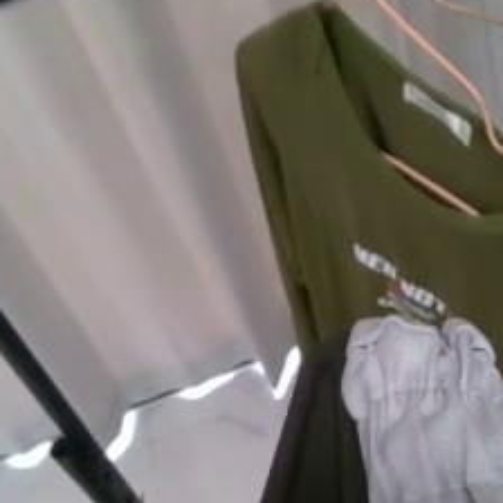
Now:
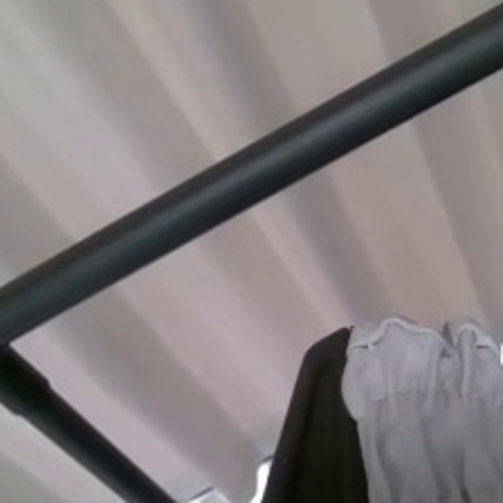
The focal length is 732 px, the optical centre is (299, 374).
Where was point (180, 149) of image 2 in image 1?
[73, 76]
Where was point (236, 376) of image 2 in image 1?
[110, 315]
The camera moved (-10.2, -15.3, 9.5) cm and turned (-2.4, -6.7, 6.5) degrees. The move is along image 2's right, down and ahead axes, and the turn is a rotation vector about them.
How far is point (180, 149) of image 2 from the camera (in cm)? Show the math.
Match in image 1: (73, 76)
Lens distortion: small
Corrected for the turn = (73, 76) rotated by (2.4, 6.7, -6.5) degrees = (128, 72)
Disparity in y = 72 - 149 = -77 px
Pixels from centre = 72 - 374 = -302 px
Depth = (focal length * move down - pixels from centre * move ahead) / disparity = (732 * (-15.3) - (-302) * 9.5) / (-77) = (-11199.6 - (-2869)) / (-77) = -8330.6 / (-77) = 108.2 cm
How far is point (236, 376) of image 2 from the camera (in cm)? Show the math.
Match in image 1: (110, 315)
Lens distortion: small
Corrected for the turn = (110, 315) rotated by (2.4, 6.7, -6.5) degrees = (191, 302)
Disparity in y = 302 - 376 = -74 px
Pixels from centre = 302 - 374 = -72 px
Depth = (focal length * move down - pixels from centre * move ahead) / disparity = (732 * (-15.3) - (-72) * 9.5) / (-74) = (-11199.6 - (-684)) / (-74) = -10515.6 / (-74) = 142.1 cm
